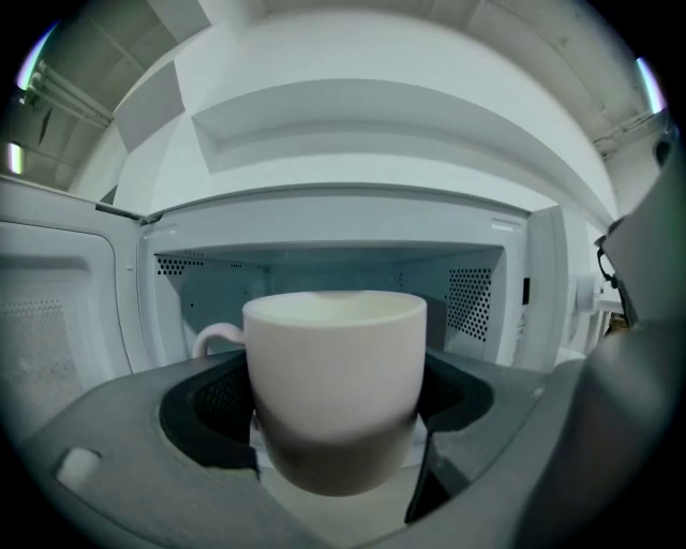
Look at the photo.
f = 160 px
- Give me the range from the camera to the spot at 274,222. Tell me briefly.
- About 91 mm.
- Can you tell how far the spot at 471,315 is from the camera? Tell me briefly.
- Somewhere near 128 mm.
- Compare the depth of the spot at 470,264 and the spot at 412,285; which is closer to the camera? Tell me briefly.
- Should be the spot at 470,264.
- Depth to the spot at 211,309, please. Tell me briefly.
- 183 mm from the camera.
